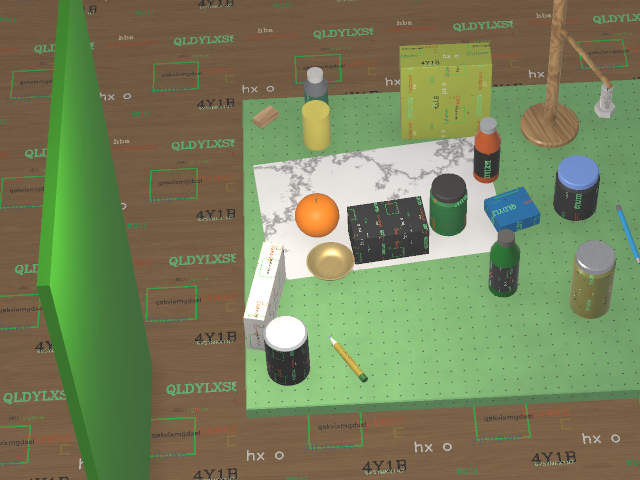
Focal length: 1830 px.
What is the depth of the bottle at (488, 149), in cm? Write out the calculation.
True size: about 4.5 cm
Opposite edges: (474, 149), (499, 150)
Size in the image = sqrt((499 - 474)^2 + (150 - 149)^2) = 25 px
Depth = focal length * true size / size in the image = 1830 * 4.5 / 25 = 329.4 cm
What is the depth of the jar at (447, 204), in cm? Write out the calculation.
True size: about 11.6 cm
Opposite edges: (447, 235), (449, 173)
Size in the image = sqrt((449 - 447)^2 + (235 - 173)^2) = 62 px
Depth = focal length * true size / size in the image = 1830 * 11.6 / 62 = 342.4 cm
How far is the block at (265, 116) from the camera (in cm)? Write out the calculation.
True size: about 5.0 cm
Opposite edges: (255, 124), (275, 109)
Size in the image = sqrt((275 - 255)^2 + (124 - 109)^2) = 25 px
Depth = focal length * true size / size in the image = 1830 * 5.0 / 25 = 366.0 cm
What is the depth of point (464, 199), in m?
3.25
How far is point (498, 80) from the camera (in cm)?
477.6
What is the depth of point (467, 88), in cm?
335.5
